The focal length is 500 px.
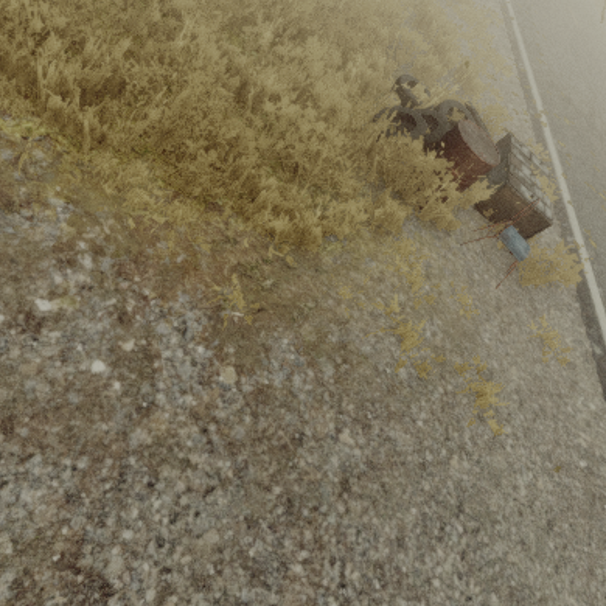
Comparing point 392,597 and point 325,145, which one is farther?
point 325,145

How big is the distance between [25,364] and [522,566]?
3.66 metres

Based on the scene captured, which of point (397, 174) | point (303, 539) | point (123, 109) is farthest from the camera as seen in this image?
point (397, 174)

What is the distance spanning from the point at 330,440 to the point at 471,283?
8.47 ft

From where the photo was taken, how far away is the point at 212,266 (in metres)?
3.70

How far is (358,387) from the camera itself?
378 cm

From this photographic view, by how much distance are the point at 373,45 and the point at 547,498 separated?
524cm

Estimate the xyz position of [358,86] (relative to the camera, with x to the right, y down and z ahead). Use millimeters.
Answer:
(634, -2510, 5446)

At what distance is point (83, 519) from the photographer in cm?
264

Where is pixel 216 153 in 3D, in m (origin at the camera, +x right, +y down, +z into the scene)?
(-0.63, -1.11, 3.52)

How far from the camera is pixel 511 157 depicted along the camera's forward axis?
6.01 meters

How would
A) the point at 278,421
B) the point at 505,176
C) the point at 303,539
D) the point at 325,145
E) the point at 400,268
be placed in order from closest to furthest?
the point at 303,539
the point at 278,421
the point at 325,145
the point at 400,268
the point at 505,176

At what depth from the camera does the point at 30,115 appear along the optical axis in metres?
3.31

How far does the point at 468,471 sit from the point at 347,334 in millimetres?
1379

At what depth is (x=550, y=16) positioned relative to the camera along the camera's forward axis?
13.2 metres

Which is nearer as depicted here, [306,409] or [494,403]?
[306,409]

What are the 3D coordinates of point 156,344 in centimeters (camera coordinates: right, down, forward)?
(-93, 24, 321)

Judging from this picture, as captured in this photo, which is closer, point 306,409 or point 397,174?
point 306,409

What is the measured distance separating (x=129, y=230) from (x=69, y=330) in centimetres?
83

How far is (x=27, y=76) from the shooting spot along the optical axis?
331 centimetres

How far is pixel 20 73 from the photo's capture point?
10.8 feet

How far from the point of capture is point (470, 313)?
4.85 m

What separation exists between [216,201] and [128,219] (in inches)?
30.9
